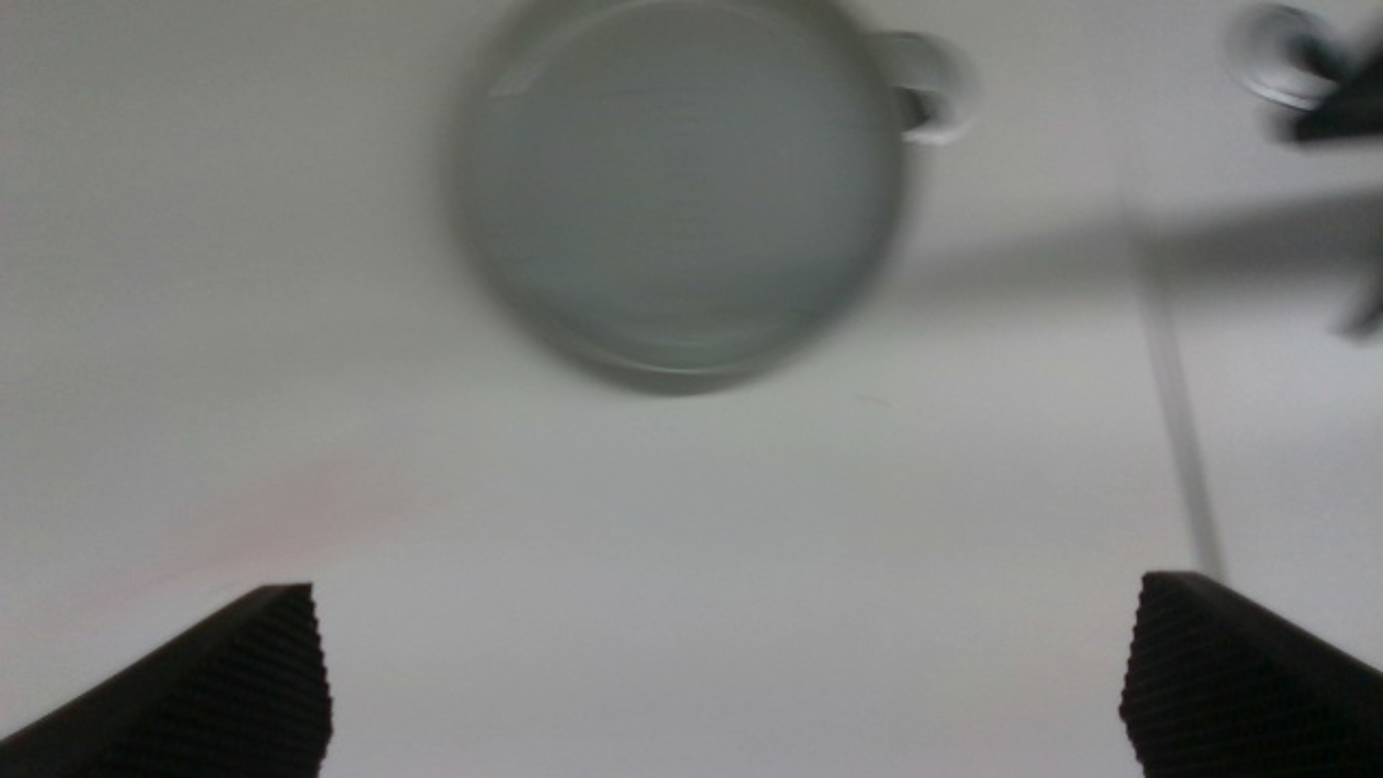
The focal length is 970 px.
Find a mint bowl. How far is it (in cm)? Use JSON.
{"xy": [679, 184], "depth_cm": 40.7}
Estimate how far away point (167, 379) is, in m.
0.359
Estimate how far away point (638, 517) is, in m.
0.370
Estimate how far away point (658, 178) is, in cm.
40.6
